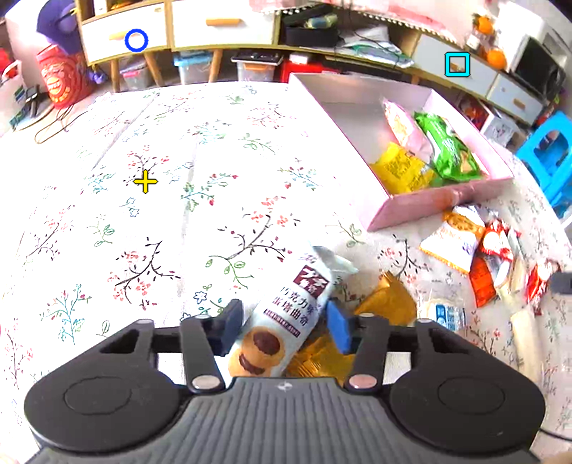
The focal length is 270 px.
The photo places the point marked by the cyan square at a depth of 75.4 cm.
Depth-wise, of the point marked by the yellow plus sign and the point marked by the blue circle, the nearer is the point marked by the yellow plus sign.
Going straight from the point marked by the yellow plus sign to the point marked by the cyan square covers 123.5 cm.
